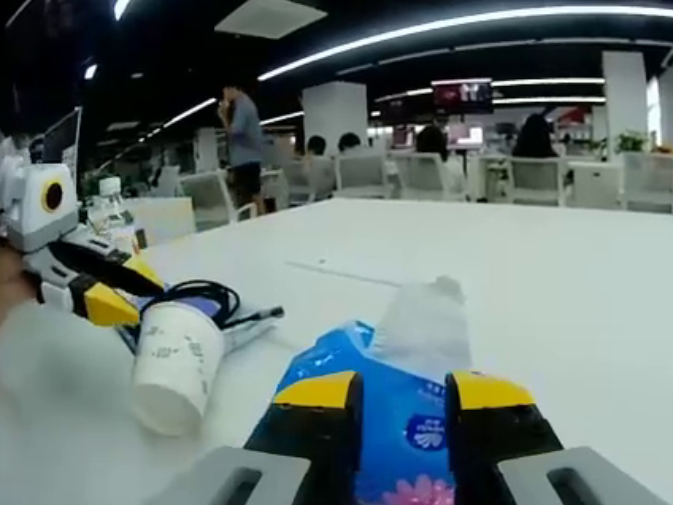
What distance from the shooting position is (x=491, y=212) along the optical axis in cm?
79.3

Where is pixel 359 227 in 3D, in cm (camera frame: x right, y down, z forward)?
(5.2, -5.5, 75.6)

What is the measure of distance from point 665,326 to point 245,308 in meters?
0.460

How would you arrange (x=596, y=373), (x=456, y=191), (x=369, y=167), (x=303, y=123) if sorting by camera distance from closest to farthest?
(x=596, y=373)
(x=456, y=191)
(x=369, y=167)
(x=303, y=123)

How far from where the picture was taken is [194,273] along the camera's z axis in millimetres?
554

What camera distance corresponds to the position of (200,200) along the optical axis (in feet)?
8.298

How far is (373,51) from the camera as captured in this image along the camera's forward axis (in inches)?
176.65

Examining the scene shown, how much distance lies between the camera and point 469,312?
0.333 metres

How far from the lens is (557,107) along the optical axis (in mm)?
4156

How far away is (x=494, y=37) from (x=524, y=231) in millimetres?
4823

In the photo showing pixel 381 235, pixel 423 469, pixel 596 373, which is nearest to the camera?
pixel 423 469

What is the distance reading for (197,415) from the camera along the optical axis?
0.198 m

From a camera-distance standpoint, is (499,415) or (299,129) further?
(299,129)

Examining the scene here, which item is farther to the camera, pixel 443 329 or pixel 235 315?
pixel 235 315

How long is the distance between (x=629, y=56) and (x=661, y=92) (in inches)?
35.53

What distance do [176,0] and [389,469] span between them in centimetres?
413.6

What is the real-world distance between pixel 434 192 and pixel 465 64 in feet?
10.693

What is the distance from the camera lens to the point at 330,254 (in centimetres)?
58.4

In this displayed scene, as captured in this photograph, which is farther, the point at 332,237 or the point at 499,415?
the point at 332,237

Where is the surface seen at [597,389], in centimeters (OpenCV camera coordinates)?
(18.4, 10.8, 17.8)

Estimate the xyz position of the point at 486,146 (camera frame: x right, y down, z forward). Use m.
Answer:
(1.614, -1.149, 3.278)

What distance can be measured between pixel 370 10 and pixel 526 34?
2346mm

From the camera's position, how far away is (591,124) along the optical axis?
3.931 metres
